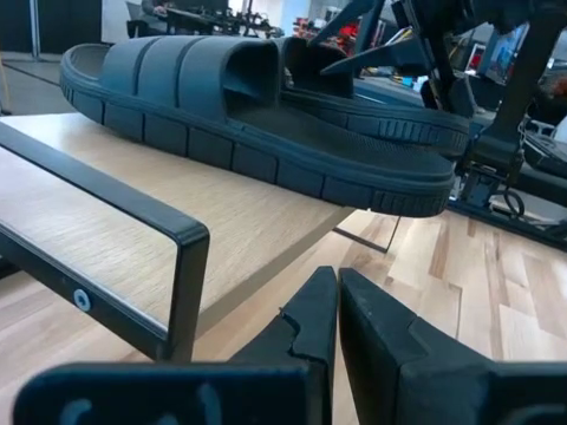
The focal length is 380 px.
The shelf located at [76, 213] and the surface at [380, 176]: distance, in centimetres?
14.4 centimeters.

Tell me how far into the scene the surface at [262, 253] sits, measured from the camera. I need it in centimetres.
15.7 centimeters.

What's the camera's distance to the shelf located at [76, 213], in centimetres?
15.0 centimeters.

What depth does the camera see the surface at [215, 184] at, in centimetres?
20.7 centimeters.

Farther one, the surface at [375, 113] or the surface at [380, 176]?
The surface at [375, 113].

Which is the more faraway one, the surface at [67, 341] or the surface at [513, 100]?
The surface at [513, 100].

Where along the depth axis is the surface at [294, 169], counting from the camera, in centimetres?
21.5 centimeters.

